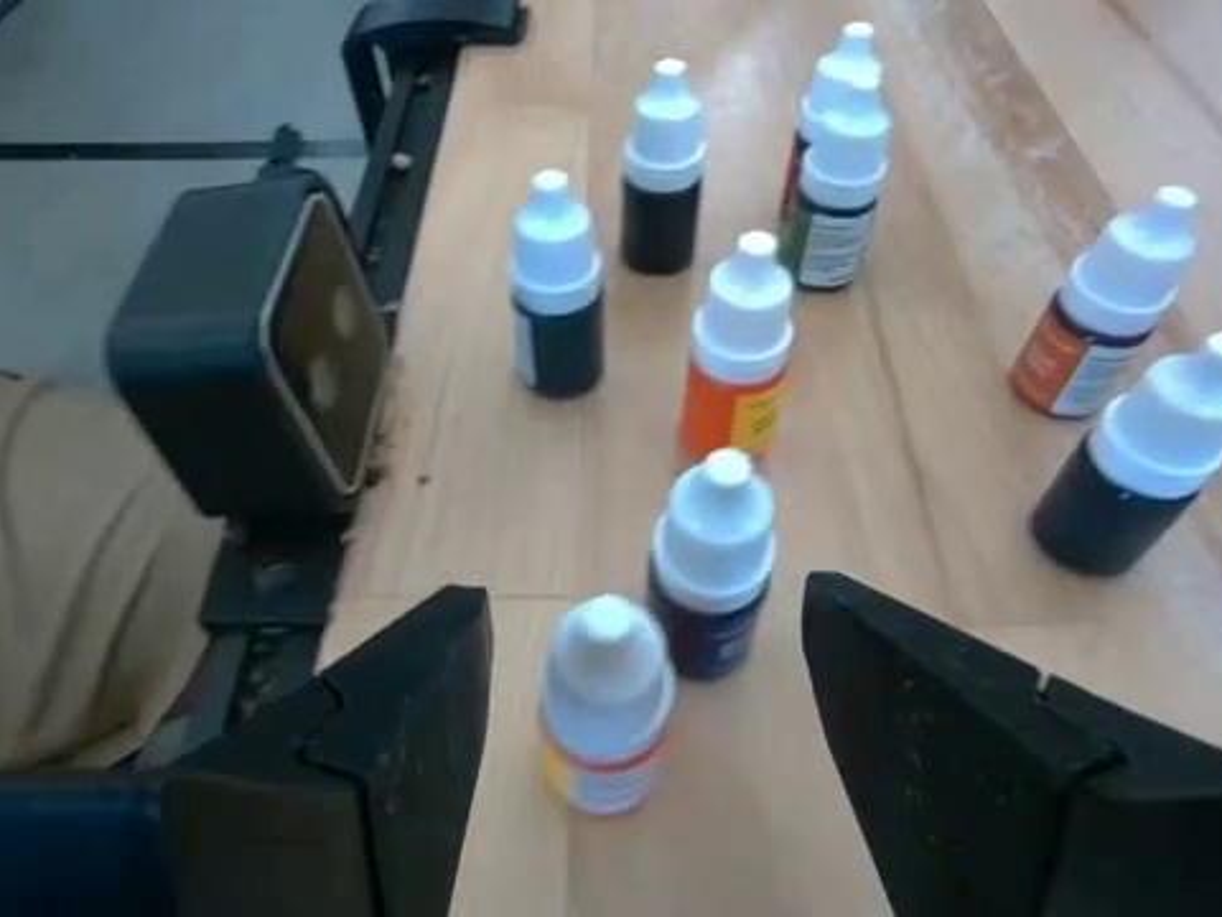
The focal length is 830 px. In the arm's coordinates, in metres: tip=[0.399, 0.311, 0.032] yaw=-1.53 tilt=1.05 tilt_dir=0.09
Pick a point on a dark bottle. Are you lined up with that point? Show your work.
Dark bottle: at (716, 566)
Where the gripper would land if it went straight down: (655, 715)
Error right in the picture ≈ 0.009 m
Error up in the picture ≈ 0.007 m
Picture right, in the arm's axes = (cos(yaw), sin(yaw)) = (cos(-1.53), sin(-1.53)) = (0.041, -0.999)
Picture up, in the arm's axes = (-sin(yaw), cos(yaw)) = (0.999, 0.041)
Move = error right * picture right + error up * picture up = 0.009 * (0.041, -0.999) + 0.007 * (0.999, 0.041) = (0.007, -0.009) m
New position = tip + move = (0.399, 0.311) + (0.007, -0.009) = (0.406, 0.302) m
Length of the move = sqrt(0.007^2 + (-0.009)^2) = 0.011 m
Lined up (within 0.02 m)? 0.011 < 0.02, so yes
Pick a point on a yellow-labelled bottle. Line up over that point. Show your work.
Yellow-labelled bottle: at (607, 706)
Where the gripper would land if it went straight down: (655, 715)
Error right in the picture ≈ -0.007 m
Error up in the picture ≈ -0.014 m
Picture right, in the arm's axes = (cos(yaw), sin(yaw)) = (cos(-1.53), sin(-1.53)) = (0.041, -0.999)
Picture up, in the arm's axes = (-sin(yaw), cos(yaw)) = (0.999, 0.041)
Move = error right * picture right + error up * picture up = -0.007 * (0.041, -0.999) + (-0.014) * (0.999, 0.041) = (-0.014, 0.006) m
New position = tip + move = (0.399, 0.311) + (-0.014, 0.006) = (0.385, 0.317) m
Length of the move = sqrt((-0.014)^2 + 0.006^2) = 0.015 m
Lined up to begin with (within 0.02 m)? 0.015 < 0.02, so yes
